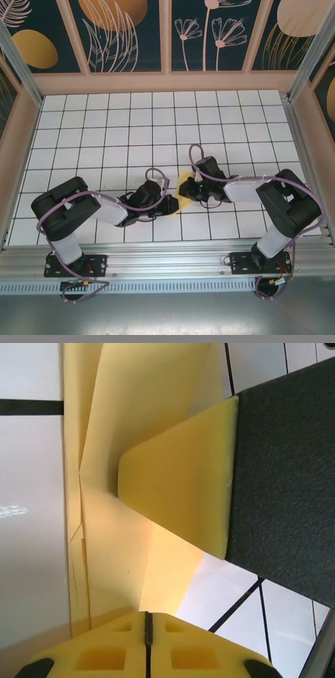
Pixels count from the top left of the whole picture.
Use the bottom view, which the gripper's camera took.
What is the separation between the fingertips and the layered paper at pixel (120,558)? 0.9 in.
